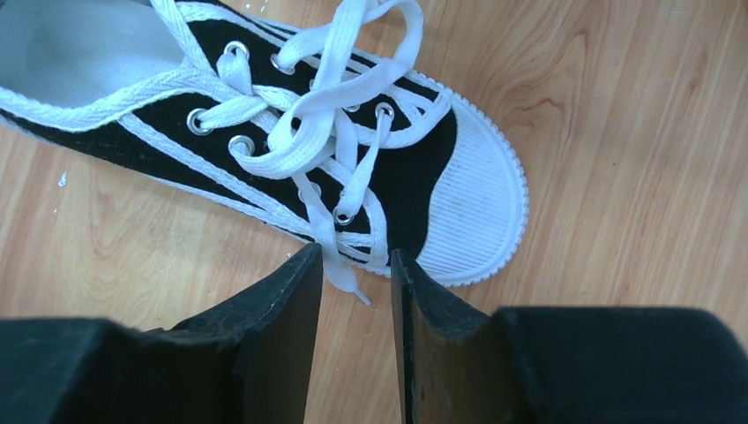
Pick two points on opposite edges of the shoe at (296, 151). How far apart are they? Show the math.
Physical span ≈ 16.3 cm
Edges: (78, 151), (513, 151)
Span in pixels = 513 - 78 = 435 px
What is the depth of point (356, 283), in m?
0.198
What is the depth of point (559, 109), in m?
0.202
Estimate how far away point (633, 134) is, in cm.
20.4
